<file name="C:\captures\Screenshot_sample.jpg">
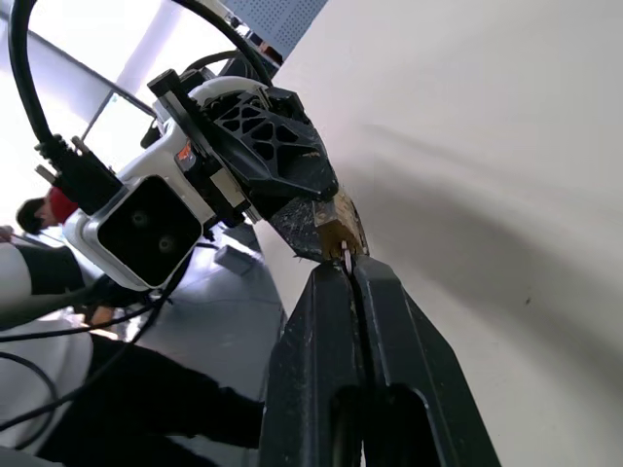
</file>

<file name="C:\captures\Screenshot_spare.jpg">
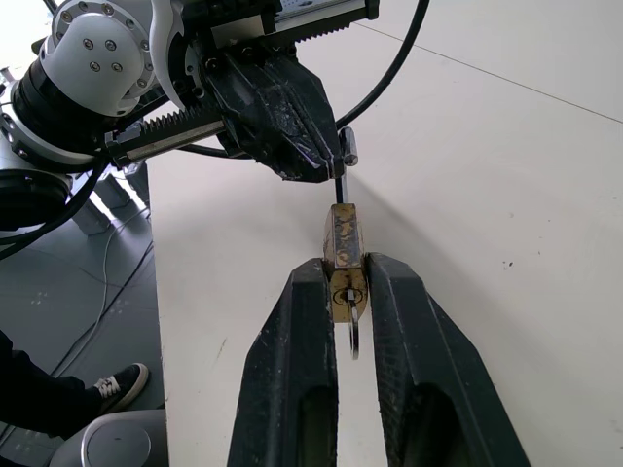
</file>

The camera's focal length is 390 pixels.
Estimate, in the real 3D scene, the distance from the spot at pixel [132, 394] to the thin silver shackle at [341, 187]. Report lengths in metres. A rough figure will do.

1.15

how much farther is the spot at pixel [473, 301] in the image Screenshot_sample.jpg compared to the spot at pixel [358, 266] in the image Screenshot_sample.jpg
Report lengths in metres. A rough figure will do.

0.10

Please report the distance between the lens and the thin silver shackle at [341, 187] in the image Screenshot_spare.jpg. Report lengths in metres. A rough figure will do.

0.11

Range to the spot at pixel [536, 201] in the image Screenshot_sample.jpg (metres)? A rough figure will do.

0.19

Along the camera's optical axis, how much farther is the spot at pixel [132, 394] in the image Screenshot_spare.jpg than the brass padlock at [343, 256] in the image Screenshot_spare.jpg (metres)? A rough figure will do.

0.95

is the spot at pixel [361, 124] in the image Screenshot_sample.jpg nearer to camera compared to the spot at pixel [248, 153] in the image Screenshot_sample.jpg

Nope

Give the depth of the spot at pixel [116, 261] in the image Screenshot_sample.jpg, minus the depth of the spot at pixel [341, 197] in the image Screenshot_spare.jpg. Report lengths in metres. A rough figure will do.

0.05

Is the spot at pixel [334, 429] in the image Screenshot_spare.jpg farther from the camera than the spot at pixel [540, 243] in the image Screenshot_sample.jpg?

Nope

